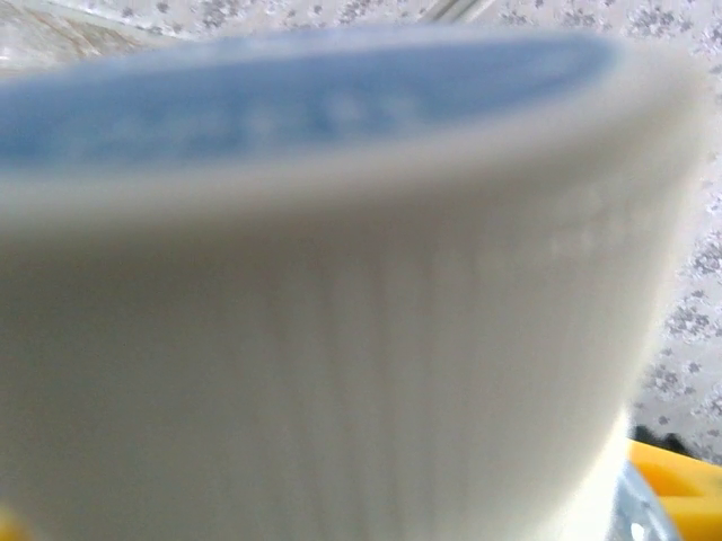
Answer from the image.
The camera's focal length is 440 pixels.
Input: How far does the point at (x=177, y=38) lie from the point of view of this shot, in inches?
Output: 18.6 in
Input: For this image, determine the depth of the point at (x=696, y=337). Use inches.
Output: 21.5 in
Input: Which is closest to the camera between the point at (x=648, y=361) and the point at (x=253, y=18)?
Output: the point at (x=253, y=18)
